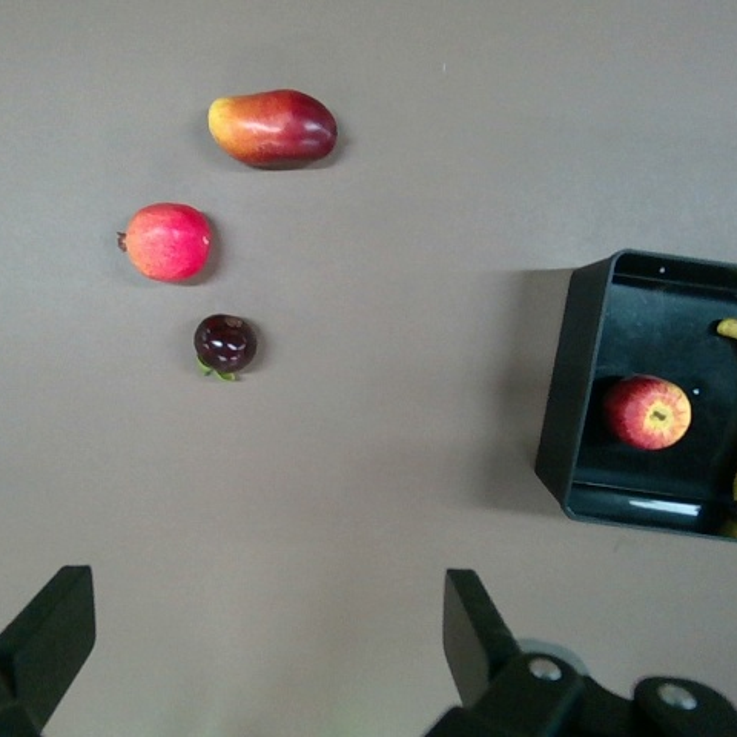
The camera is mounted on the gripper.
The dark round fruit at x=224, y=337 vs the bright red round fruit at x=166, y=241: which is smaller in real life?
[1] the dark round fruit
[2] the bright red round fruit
1
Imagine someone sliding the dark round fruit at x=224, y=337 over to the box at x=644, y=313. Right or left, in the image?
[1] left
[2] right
2
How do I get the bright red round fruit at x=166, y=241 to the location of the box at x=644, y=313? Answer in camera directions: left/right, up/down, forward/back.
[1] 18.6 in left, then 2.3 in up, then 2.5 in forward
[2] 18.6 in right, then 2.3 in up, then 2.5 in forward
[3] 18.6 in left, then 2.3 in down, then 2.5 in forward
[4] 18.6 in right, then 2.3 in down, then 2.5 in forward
4
